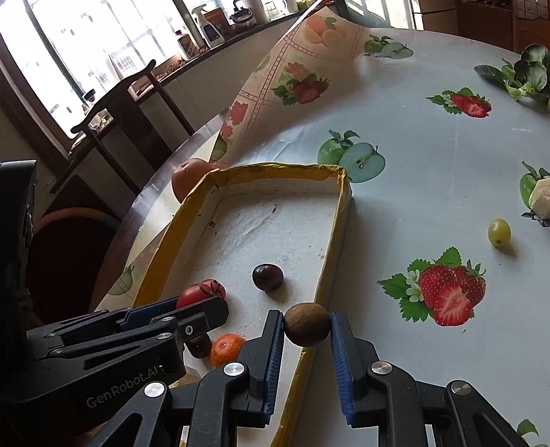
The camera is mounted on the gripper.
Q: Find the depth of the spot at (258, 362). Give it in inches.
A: 3.0 in
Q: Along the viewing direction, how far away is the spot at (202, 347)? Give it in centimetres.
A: 21.8 cm
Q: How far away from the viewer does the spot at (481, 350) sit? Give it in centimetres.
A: 13.8 cm
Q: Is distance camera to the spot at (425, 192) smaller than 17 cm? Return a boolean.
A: False
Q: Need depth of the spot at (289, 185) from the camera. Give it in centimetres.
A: 31.2 cm
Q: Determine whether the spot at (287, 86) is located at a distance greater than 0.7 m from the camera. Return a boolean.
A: False
